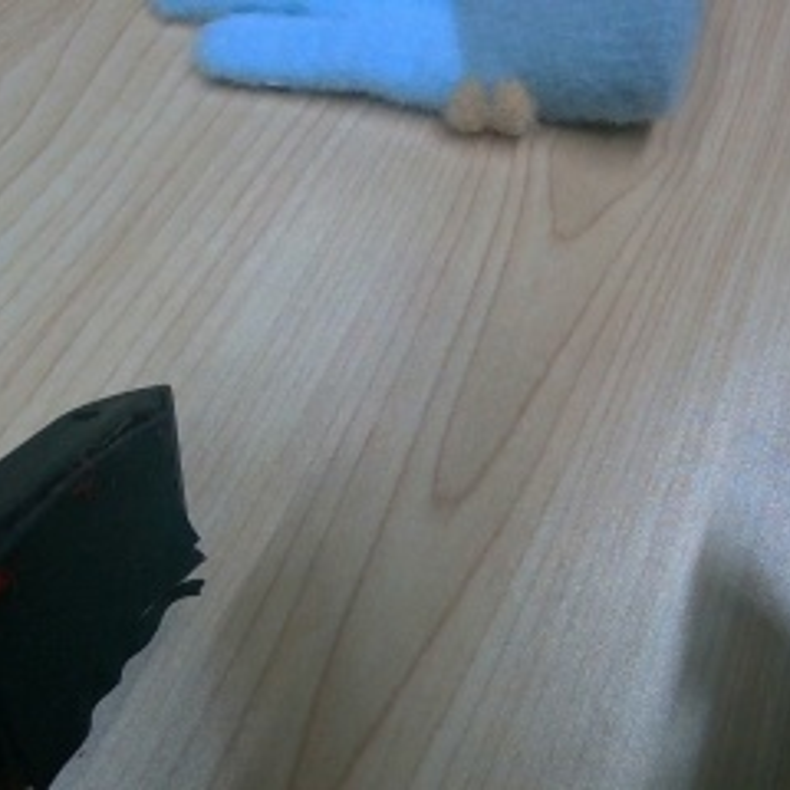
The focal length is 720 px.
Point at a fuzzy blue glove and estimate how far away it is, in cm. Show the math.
Location: (498, 64)
Endpoints: (199, 67), (686, 67)
Apparent size = 686 - 199 = 487 px
Physical size ≈ 10.4 cm
Distance = focal length * physical size / apparent size = 720 * 10.4 / 487 = 15.4 cm
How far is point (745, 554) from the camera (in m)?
0.110
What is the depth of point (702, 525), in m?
0.112
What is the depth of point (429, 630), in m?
0.104
